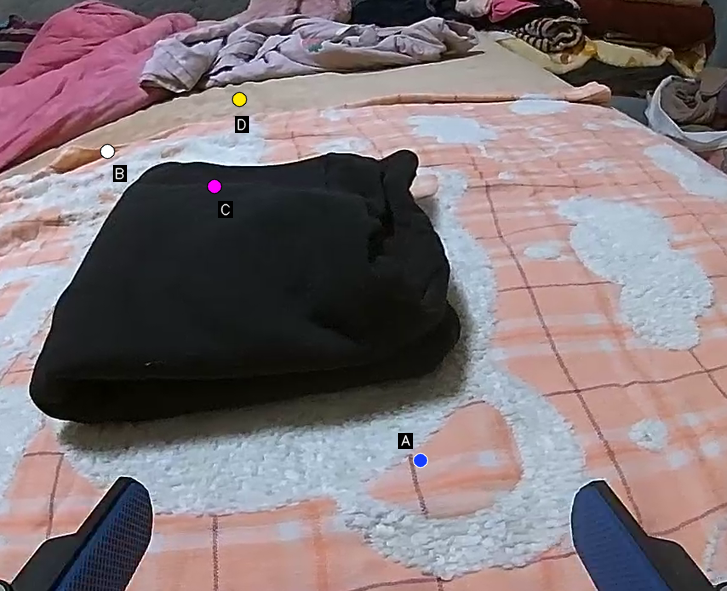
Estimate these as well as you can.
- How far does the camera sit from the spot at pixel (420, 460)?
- 7.7 inches
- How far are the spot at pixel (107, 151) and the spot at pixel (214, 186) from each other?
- 19.2 inches
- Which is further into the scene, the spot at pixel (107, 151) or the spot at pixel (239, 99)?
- The spot at pixel (239, 99)
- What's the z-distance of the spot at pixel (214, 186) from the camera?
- 12.3 inches
